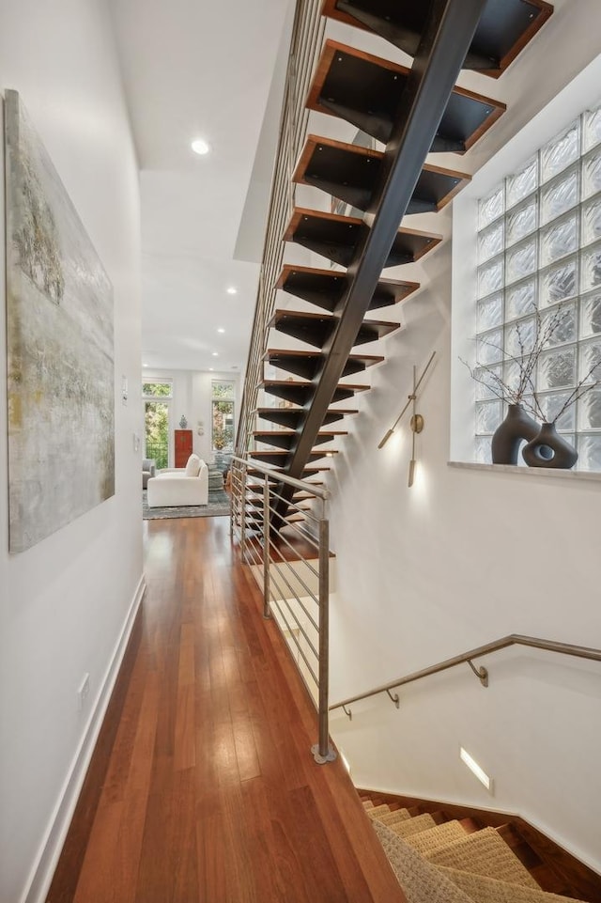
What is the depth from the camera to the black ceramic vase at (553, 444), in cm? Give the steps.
Opposite edges: (522, 453), (577, 453)
Real size parallel to the image plane ≈ 23.6 cm
Size in pixels = 577 - 522 = 55 px
Focal length ≈ 370 px
Distance from the camera = focal length × real size / size in pixels = 370 × 23.6 / 55 = 158.8 cm
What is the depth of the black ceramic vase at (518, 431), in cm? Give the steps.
Opposite edges: (522, 406), (492, 463)
Real size parallel to the image plane ≈ 30.3 cm
Size in pixels = √((522 - 492)² + (463 - 406)²) = 64 px
Distance from the camera = focal length × real size / size in pixels = 370 × 30.3 / 64 = 175.2 cm
